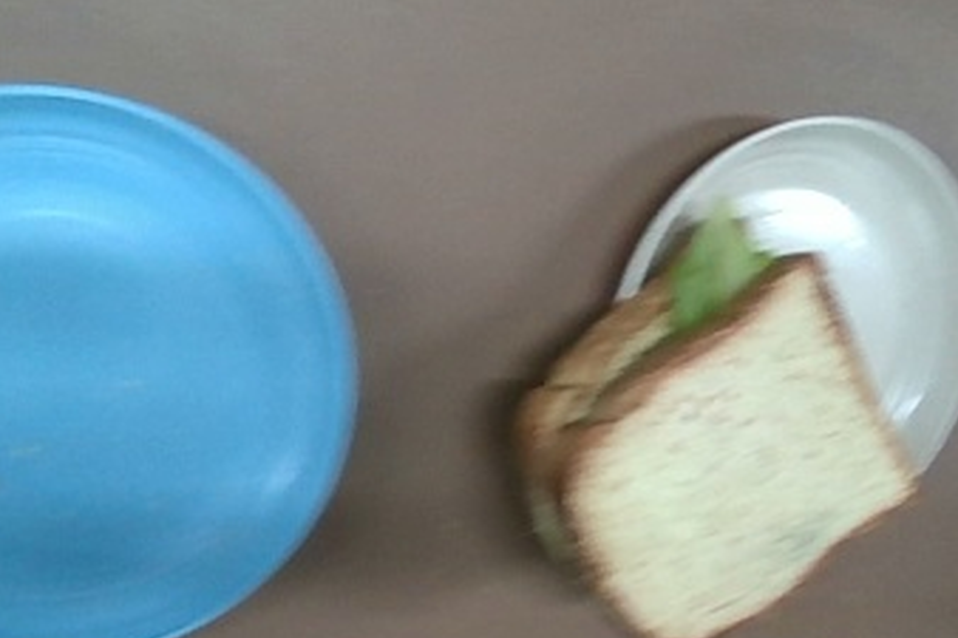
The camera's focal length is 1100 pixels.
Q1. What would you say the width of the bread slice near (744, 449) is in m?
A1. Roughly 0.132 meters

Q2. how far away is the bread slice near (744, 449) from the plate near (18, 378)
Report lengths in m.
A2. Roughly 0.260 meters

